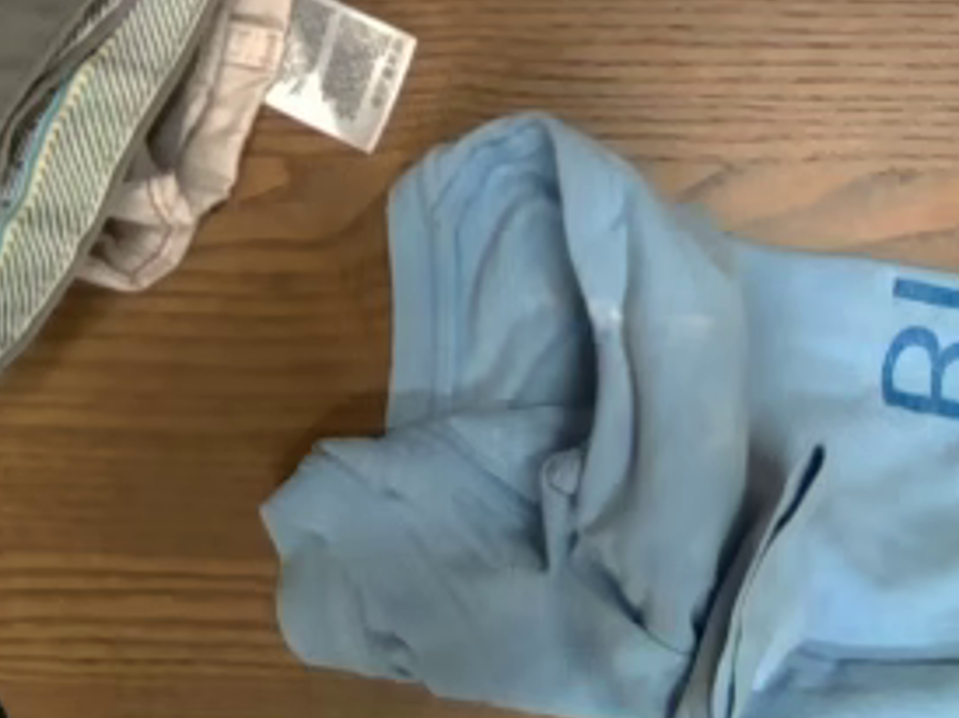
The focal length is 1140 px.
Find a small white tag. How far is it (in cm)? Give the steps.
Position in the image: (341, 71)
Edge pixels: (309, 125), (361, 14)
Size in the image = sqrt((361 - 309)**2 + (125 - 14)**2) = 123 px
Real size ~ 3.6 cm
Depth = focal length * real size / size in the image = 1140 * 3.6 / 123 = 33.4 cm
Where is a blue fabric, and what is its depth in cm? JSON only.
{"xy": [747, 516], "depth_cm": 29.4}
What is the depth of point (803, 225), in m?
0.339
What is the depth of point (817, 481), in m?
0.269
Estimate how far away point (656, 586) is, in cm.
28.8
